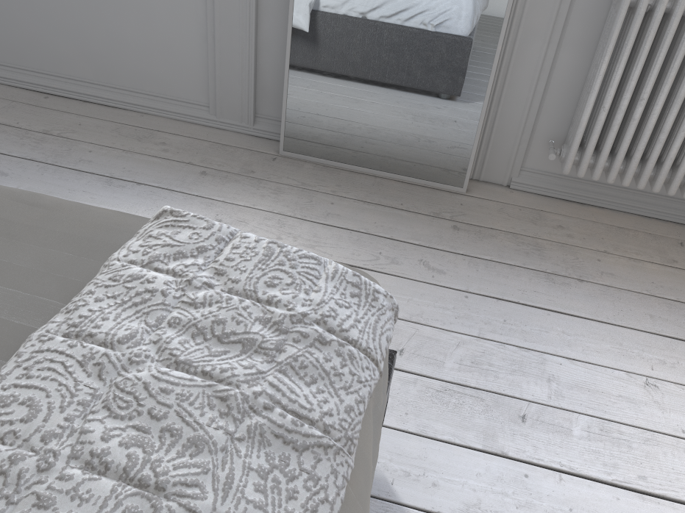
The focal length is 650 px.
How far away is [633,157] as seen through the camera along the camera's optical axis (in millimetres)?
2025

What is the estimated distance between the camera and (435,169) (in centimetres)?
221

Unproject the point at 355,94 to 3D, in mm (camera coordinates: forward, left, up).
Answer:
(2137, -44, 533)

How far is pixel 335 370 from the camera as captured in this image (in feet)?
2.53

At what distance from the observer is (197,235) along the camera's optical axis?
902 mm

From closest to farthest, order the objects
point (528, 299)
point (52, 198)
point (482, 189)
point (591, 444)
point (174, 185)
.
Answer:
1. point (52, 198)
2. point (591, 444)
3. point (528, 299)
4. point (174, 185)
5. point (482, 189)

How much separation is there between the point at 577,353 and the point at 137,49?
1806 mm

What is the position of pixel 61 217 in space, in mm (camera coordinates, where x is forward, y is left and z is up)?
(1013, 435, 61)

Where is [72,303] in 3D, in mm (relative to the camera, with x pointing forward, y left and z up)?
(784, 323, -56)

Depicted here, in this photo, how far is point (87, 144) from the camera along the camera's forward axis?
7.35ft

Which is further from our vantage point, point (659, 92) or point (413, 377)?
point (659, 92)

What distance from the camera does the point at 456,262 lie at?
6.27 feet

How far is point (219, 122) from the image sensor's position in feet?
7.95

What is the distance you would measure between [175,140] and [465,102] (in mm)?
1017

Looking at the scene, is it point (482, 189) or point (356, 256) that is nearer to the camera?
point (356, 256)

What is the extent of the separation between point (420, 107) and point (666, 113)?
744mm

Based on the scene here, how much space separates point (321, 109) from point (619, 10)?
948 millimetres

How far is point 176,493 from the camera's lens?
0.59 meters

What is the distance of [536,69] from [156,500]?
1.84 metres

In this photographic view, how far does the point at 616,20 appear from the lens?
1.81m

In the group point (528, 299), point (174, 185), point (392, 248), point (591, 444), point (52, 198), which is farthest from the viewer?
point (174, 185)

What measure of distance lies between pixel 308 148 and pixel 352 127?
18 centimetres

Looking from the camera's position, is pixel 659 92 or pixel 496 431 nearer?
pixel 496 431
